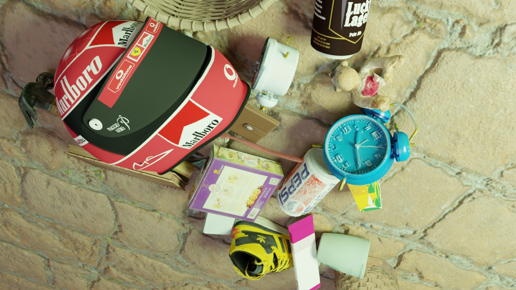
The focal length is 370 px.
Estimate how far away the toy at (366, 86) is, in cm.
55.8
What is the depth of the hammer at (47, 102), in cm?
69.5
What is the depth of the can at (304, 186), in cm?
70.6
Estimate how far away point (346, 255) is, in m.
0.790
